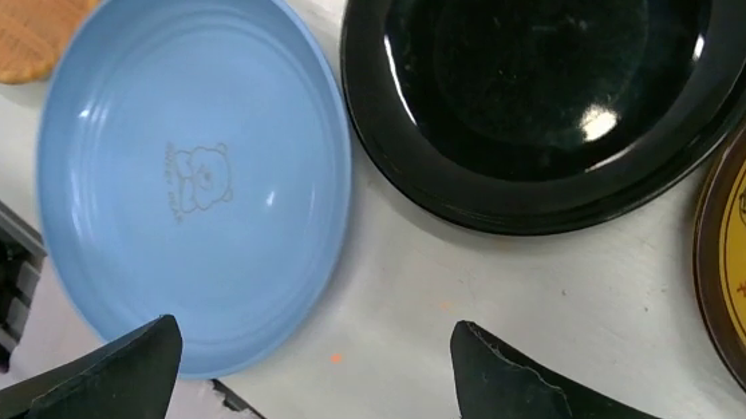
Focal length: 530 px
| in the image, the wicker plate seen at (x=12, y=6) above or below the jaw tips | Above. |
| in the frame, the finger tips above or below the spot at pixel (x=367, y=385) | Above. |
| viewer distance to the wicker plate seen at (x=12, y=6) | 12.6 inches. |
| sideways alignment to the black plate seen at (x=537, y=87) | Right 3.3 inches. |
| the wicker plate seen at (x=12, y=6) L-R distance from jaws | Left 7.7 inches. |
